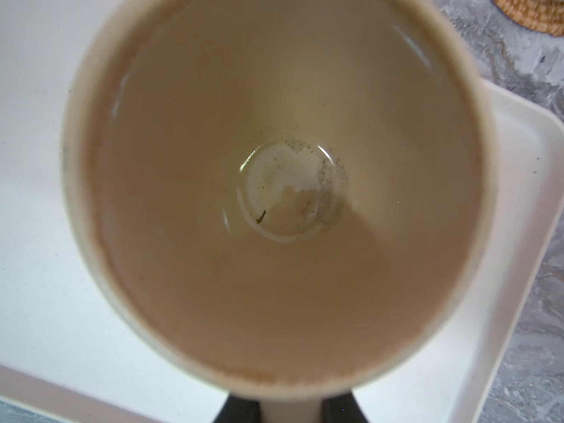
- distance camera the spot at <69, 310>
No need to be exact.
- 0.16 m or so.
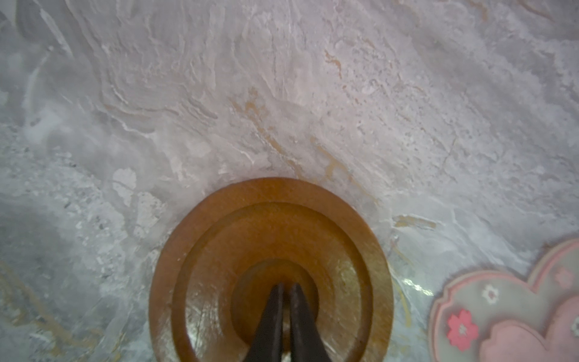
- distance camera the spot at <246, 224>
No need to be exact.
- 0.09 m or so.
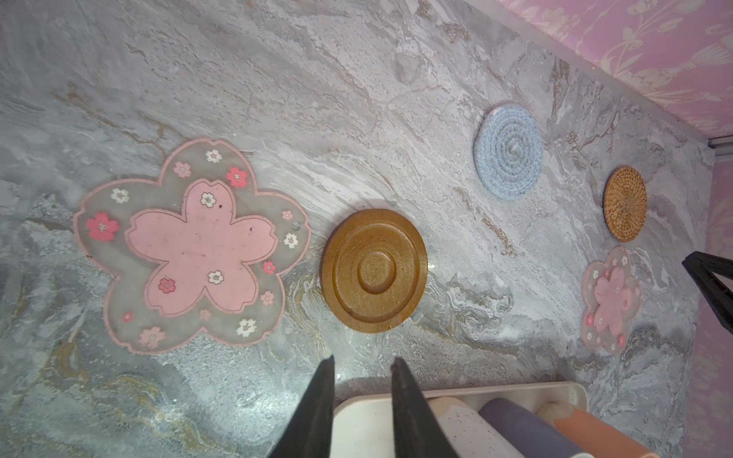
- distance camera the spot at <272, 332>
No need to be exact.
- 0.22 m or so.
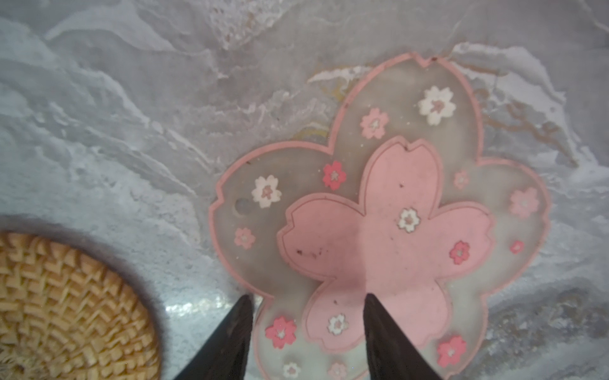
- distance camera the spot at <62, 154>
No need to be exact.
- 0.08 m or so.
